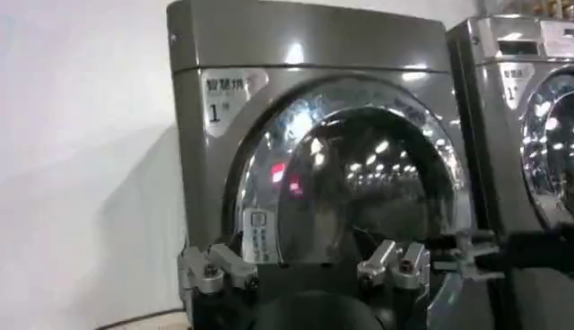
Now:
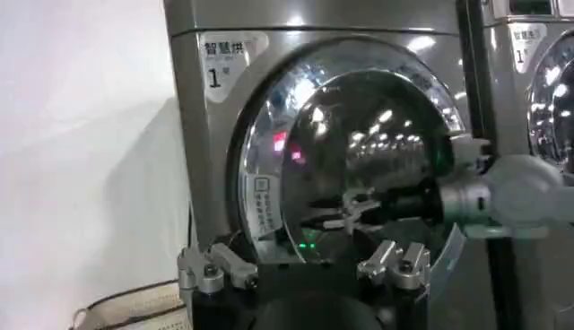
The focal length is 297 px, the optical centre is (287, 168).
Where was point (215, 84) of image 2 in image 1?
[215, 119]
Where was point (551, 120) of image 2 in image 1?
[543, 152]
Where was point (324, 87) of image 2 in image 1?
[322, 121]
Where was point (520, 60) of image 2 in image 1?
[511, 97]
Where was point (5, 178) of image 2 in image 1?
[1, 205]
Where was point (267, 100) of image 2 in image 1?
[266, 133]
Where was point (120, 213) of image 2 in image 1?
[115, 241]
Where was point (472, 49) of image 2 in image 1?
[464, 86]
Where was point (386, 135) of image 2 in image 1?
[382, 166]
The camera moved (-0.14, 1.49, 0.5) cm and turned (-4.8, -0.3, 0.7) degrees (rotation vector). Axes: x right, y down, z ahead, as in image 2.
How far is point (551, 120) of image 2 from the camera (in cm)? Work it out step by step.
Same point in image 1: (543, 152)
Lens distortion: small
Without the rotation = (543, 152) rotated by (4.8, 0.3, -0.7) degrees = (548, 124)
Parallax in y = 124 - 120 = 4 px, too small to triangulate
Estimated depth ≈ 75.8 cm
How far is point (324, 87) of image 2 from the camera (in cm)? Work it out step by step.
Same point in image 1: (322, 121)
Lens distortion: small
Without the rotation = (322, 121) rotated by (4.8, 0.3, -0.7) degrees = (323, 95)
Parallax in y = 95 - 87 = 8 px, too small to triangulate
Estimated depth ≈ 55.3 cm
